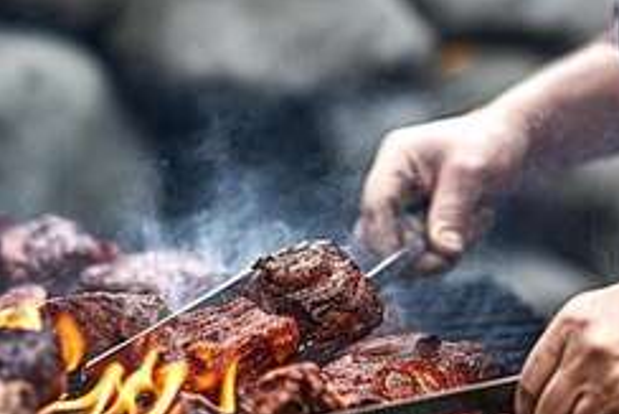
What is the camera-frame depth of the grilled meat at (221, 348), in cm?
309.0
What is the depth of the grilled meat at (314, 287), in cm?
330.7
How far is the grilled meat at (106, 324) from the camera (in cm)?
325.4
